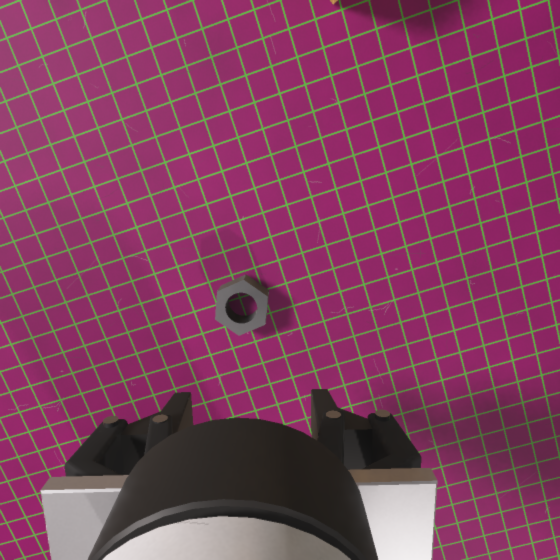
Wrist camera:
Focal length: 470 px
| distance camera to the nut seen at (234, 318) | 24.4 cm |
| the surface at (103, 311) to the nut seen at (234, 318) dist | 7.3 cm |
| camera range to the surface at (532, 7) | 21.6 cm |
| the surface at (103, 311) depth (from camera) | 25.4 cm |
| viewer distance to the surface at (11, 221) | 24.5 cm |
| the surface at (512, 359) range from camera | 25.4 cm |
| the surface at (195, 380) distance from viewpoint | 26.2 cm |
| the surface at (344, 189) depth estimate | 23.7 cm |
